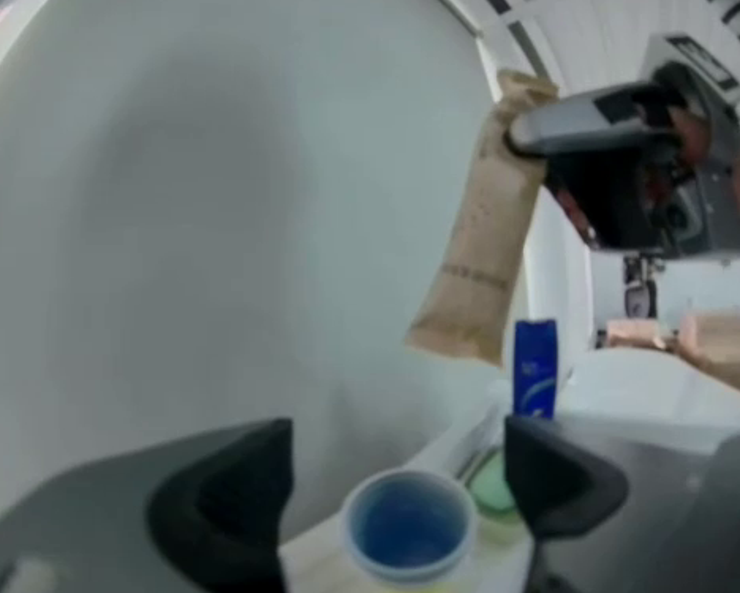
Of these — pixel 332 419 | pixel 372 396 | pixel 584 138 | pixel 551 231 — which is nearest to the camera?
pixel 584 138

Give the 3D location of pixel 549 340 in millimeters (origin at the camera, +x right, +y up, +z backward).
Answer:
(198, -49, -218)

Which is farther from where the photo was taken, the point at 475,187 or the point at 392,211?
the point at 392,211

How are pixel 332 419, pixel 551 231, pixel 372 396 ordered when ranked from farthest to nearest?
pixel 551 231
pixel 372 396
pixel 332 419

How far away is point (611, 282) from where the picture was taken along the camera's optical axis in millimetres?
2331

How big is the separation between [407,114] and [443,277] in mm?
520

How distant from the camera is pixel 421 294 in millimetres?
442

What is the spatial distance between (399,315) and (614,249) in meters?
0.318

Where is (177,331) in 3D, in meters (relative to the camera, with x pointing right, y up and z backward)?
(-0.195, -0.034, -0.209)

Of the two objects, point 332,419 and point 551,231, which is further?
point 551,231

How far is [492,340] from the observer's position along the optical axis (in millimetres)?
112

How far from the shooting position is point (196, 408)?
211mm

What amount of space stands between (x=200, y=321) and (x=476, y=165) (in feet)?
0.923

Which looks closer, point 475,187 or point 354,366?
point 475,187

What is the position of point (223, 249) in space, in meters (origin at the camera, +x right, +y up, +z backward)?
(-0.161, 0.052, -0.242)

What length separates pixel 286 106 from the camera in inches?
11.29

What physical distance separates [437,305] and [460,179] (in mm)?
599

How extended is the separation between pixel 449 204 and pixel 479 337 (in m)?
0.504

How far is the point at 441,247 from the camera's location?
1.628 ft

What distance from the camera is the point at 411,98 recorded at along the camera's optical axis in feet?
1.545

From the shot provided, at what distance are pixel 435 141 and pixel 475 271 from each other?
55.7cm

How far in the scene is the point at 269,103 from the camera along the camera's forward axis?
0.271 metres

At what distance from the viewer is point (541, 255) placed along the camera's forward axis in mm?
871
